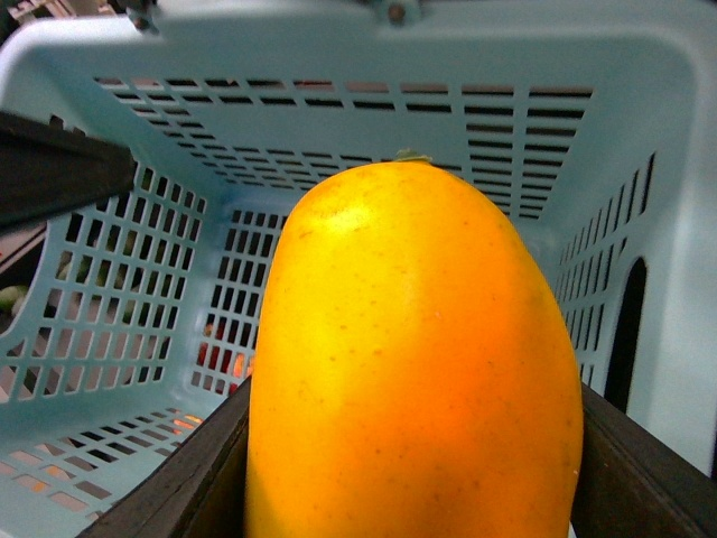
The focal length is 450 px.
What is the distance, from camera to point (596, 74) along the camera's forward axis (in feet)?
0.574

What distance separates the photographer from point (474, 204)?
0.241 feet

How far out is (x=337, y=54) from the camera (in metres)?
0.205

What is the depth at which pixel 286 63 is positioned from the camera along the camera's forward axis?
222 mm

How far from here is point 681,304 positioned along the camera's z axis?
0.463 ft

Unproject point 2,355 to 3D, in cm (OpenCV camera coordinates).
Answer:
(-23.2, 5.3, 28.8)

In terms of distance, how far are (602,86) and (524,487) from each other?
17.4 centimetres

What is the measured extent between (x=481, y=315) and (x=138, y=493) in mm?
55

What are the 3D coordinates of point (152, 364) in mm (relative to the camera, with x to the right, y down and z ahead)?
(-182, 80, 391)

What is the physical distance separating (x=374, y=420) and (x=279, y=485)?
0.018 m

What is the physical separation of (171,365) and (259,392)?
1.247 ft

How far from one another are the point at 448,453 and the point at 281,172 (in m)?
0.321

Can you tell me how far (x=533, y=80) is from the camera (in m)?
0.186

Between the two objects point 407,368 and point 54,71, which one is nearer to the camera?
point 407,368

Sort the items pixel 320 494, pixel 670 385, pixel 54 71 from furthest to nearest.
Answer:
1. pixel 54 71
2. pixel 670 385
3. pixel 320 494

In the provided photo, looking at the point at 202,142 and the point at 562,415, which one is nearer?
the point at 562,415

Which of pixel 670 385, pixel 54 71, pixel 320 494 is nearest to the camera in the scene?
pixel 320 494

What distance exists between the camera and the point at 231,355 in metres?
0.401

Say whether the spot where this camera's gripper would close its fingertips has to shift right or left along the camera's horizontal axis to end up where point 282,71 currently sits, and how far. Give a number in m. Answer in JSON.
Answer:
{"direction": "left", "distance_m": 0.047}

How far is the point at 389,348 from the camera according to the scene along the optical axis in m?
0.062

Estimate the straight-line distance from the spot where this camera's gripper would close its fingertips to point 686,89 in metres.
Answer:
0.146

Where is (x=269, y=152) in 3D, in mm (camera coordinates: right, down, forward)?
(-65, -89, 326)

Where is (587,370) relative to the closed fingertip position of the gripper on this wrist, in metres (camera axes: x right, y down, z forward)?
(0.103, 0.024, 0.114)

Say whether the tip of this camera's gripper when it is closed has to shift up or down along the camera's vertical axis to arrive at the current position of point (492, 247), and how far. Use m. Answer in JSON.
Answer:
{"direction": "up", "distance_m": 0.027}

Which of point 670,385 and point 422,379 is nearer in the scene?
point 422,379

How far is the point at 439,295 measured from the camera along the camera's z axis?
64 mm

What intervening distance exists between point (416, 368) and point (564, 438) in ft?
0.092
